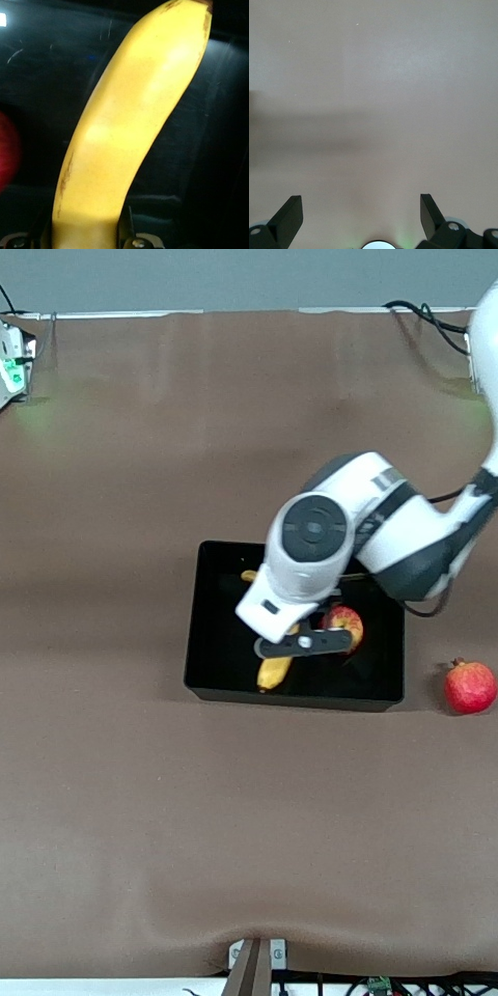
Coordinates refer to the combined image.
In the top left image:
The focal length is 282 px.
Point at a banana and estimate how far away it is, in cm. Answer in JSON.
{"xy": [123, 136], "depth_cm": 12.2}
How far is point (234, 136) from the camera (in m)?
0.24
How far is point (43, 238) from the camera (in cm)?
12.9
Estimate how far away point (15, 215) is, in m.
0.24
